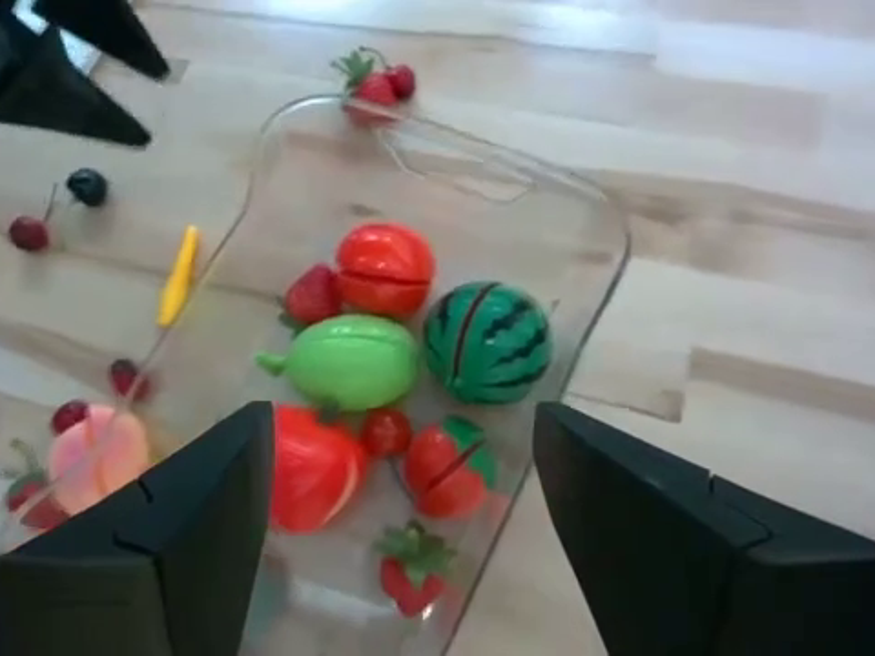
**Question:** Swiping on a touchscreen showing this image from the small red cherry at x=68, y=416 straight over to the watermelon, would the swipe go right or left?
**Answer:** Right.

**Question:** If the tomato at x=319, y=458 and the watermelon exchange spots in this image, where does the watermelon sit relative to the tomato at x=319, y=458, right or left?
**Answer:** Left.

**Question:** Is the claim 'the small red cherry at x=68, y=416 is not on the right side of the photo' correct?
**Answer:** Yes.

